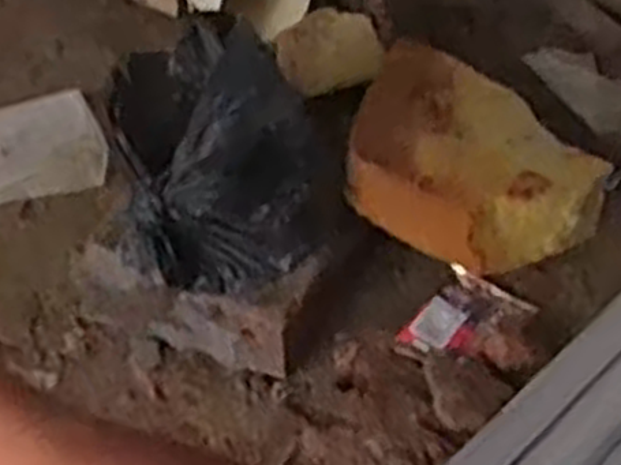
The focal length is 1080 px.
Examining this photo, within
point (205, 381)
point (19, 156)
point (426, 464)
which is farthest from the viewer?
point (19, 156)

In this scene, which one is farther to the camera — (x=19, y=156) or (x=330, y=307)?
(x=19, y=156)

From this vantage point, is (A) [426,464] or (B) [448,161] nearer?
(A) [426,464]

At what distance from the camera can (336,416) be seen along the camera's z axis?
0.880 meters

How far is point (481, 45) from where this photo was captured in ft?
3.833

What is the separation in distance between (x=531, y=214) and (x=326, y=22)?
12.27 inches

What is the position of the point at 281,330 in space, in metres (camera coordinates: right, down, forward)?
(-0.022, 0.082, 0.894)

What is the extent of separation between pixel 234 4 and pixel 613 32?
41.8cm

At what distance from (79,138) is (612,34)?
0.577 metres

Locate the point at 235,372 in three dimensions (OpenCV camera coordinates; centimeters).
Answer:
(-6.2, 12.0, 92.1)

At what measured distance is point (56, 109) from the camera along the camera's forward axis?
112.3cm

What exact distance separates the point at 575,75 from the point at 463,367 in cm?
39.0

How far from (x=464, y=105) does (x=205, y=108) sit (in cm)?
25.3

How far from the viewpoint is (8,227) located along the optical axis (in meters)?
1.059

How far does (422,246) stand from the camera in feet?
3.081

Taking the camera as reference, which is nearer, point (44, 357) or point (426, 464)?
point (426, 464)

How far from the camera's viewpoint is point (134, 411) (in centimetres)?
91.6

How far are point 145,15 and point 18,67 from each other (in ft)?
0.490

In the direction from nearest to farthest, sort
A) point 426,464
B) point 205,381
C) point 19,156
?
1. point 426,464
2. point 205,381
3. point 19,156

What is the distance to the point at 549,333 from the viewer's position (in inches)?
36.44

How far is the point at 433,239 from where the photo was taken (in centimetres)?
93.3

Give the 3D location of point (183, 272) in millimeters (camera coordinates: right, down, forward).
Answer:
(-100, 33, 883)

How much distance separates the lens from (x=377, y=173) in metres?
0.892
